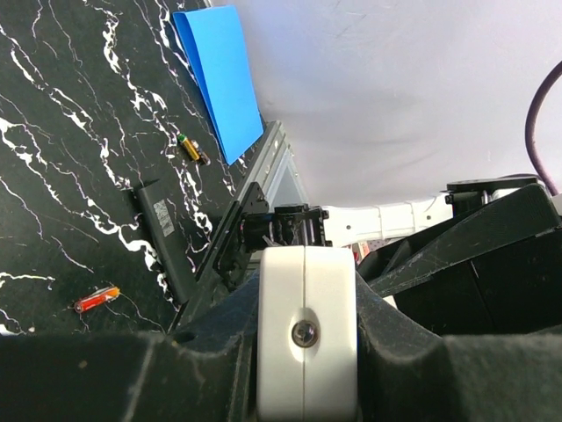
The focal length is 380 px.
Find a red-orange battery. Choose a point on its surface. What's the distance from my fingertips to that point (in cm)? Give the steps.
Where the fingertips would meet: at (307, 260), depth ≈ 14.9 cm
Red-orange battery: at (104, 294), depth ≈ 36.7 cm
Ahead = object depth - fingertip depth = 36.7 - 14.9 = 21.8 cm
Right of the fingertips ≈ -20.1 cm
Down from the fingertips ≈ 6.0 cm
Distance = √(ahead² + right² + down²) = √(21.8² + (-20.1)² + 6.0²) = 30.3 cm
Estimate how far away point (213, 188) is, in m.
0.575
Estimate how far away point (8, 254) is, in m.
0.296
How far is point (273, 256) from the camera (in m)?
0.080
